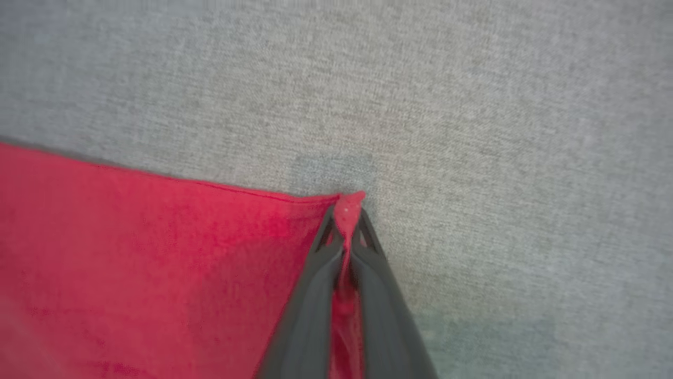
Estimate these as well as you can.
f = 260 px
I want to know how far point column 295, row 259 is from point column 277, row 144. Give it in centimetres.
about 4.5 centimetres

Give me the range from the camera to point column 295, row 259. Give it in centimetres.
about 9.8 centimetres

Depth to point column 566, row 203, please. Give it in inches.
about 3.8 inches

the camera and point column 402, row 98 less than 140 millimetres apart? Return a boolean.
true

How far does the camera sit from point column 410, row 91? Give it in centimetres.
about 9.8 centimetres

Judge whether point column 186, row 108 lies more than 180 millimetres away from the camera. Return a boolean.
false

